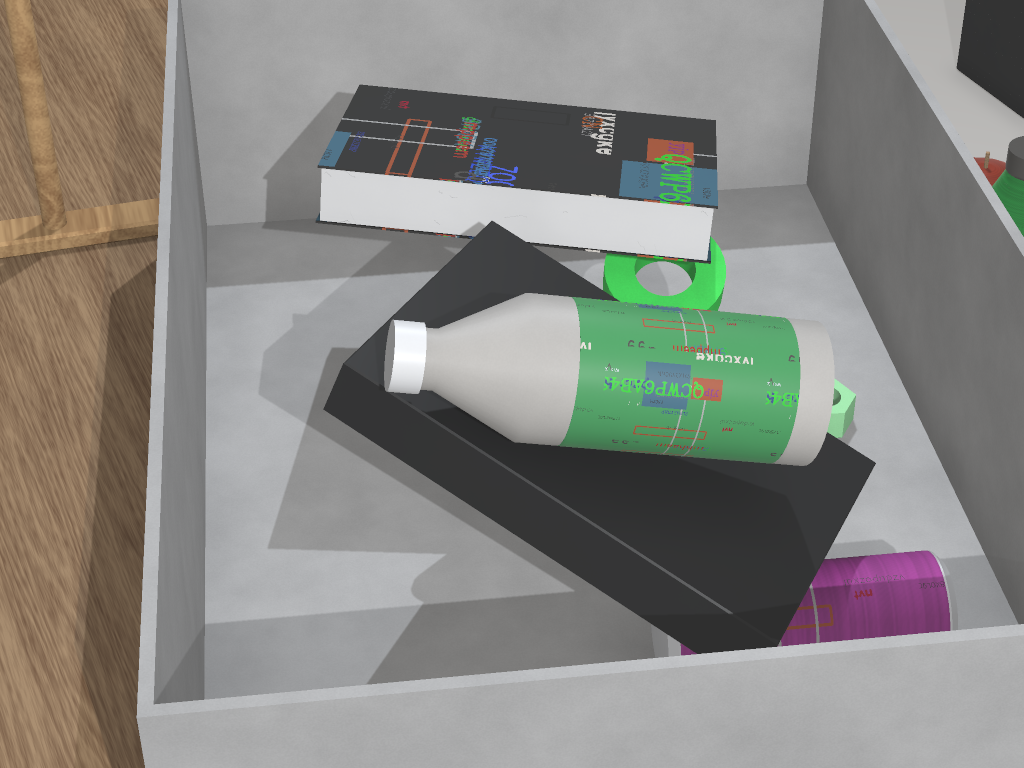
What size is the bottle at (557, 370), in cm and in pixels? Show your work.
Real size ≈ 18.7 cm
Endpoints: (385, 355), (833, 395)
Size in pixels = √((833 - 385)² + (395 - 355)²) = 450 px
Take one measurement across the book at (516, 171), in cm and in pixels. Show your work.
Real size ≈ 20.0 cm
Endpoints: (325, 151), (717, 192)
Size in pixels = √((717 - 325)² + (192 - 151)²) = 394 px
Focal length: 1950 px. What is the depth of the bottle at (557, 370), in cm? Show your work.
Distance = focal length × real size / size in pixels = 1950 × 18.7 / 450 = 81.0 cm
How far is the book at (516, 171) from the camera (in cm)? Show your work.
Distance = focal length × real size / size in pixels = 1950 × 20.0 / 394 = 99.0 cm
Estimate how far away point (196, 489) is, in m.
0.960
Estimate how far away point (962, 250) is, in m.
0.979
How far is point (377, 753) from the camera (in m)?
0.690
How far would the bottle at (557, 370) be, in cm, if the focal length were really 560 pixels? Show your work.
Distance = focal length × real size / size in pixels = 560 × 18.7 / 450 = 23.3 cm
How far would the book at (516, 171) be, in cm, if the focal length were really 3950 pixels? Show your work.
Distance = focal length × real size / size in pixels = 3950 × 20.0 / 394 = 200.5 cm
